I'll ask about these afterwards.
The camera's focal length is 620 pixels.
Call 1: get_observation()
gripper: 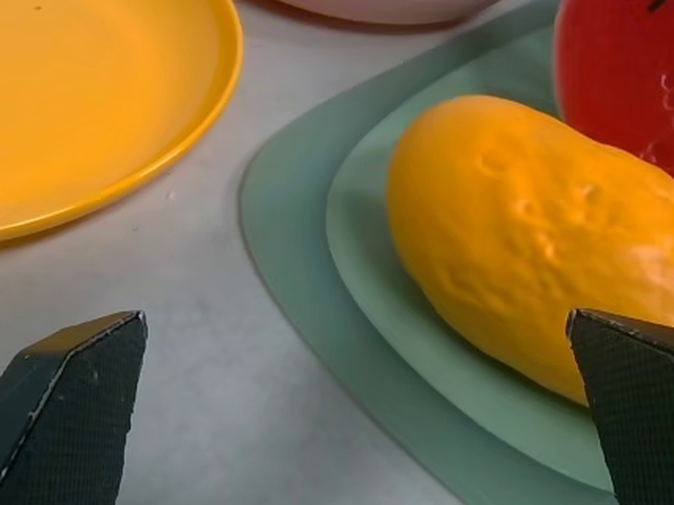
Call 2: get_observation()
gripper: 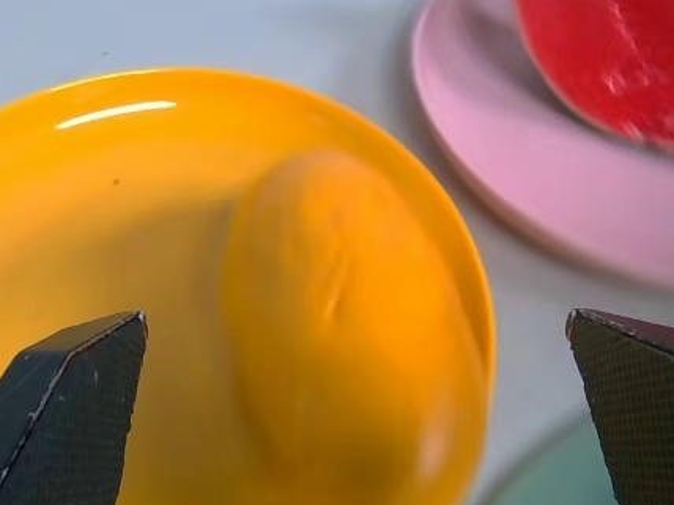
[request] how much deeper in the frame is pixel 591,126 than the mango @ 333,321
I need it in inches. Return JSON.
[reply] {"estimate_in": 4.7}
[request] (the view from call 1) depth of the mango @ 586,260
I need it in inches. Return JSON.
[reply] {"estimate_in": 5.5}
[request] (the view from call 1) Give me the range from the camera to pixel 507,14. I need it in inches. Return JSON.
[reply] {"estimate_in": 12.1}
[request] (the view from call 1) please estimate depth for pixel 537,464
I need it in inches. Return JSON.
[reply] {"estimate_in": 6.3}
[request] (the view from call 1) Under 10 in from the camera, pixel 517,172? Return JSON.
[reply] {"estimate": true}
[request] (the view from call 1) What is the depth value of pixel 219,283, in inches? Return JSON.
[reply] {"estimate_in": 7.1}
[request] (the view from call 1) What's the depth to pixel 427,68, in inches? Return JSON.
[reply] {"estimate_in": 10.4}
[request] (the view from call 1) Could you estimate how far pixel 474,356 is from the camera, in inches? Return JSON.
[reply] {"estimate_in": 6.8}
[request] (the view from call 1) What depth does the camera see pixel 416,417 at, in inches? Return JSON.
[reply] {"estimate_in": 6.5}
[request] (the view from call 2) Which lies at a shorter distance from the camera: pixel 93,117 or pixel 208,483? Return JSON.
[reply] {"estimate": "pixel 208,483"}
